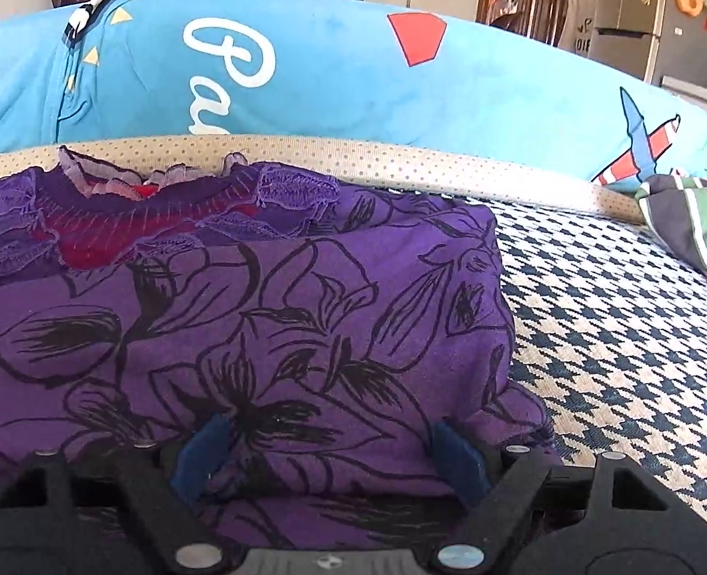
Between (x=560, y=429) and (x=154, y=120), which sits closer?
(x=560, y=429)

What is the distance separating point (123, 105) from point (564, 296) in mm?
376

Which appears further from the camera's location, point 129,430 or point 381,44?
point 381,44

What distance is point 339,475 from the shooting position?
0.137m

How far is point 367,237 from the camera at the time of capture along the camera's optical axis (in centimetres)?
23.6

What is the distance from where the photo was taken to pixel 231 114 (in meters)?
0.353

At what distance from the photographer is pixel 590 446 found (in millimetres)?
167

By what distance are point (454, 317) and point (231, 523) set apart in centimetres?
12.4

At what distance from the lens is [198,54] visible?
0.332 meters

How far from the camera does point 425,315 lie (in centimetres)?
19.8

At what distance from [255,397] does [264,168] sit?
18.6cm

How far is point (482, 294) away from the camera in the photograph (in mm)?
197

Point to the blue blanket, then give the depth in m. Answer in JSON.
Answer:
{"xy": [355, 78], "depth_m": 0.365}

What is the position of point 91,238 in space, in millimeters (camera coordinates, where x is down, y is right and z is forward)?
(-31, -152, 228)

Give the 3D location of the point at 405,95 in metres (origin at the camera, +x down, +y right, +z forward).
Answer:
(-0.174, 0.048, 0.377)

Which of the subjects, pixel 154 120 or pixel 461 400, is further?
pixel 154 120

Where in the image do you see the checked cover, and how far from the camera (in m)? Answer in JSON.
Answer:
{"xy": [643, 360], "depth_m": 0.220}

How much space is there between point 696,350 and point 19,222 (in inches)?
17.88

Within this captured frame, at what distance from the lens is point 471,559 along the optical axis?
54 millimetres
